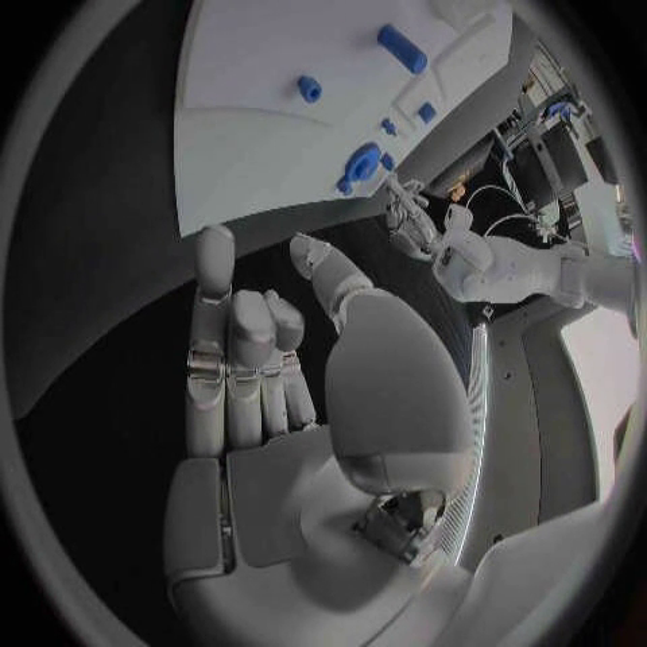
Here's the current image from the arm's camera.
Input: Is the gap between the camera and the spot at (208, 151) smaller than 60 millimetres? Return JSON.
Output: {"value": false}
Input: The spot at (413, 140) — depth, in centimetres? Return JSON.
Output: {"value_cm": 23.9}
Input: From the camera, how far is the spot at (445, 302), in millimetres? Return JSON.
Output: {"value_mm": 1864}
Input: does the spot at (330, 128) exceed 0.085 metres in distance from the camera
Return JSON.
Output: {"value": true}
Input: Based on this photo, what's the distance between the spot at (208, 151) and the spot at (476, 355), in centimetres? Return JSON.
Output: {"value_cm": 311.1}
